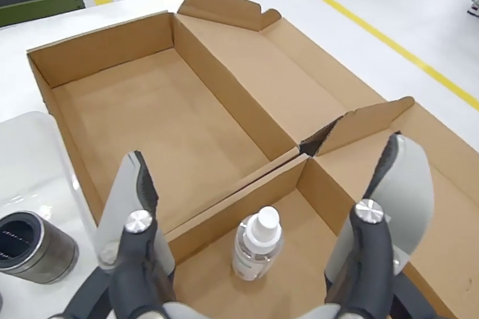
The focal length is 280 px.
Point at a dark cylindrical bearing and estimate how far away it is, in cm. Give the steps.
Location: (31, 237)
Endpoints: (21, 277), (40, 217)
Size in the image = sqrt((40 - 21)^2 + (277 - 217)^2) = 63 px
Physical size ≈ 5.3 cm
Depth = focal length * physical size / size in the image = 280 * 5.3 / 63 = 23.6 cm
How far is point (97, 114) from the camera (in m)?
0.376
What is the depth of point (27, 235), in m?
0.238
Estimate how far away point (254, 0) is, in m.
1.700
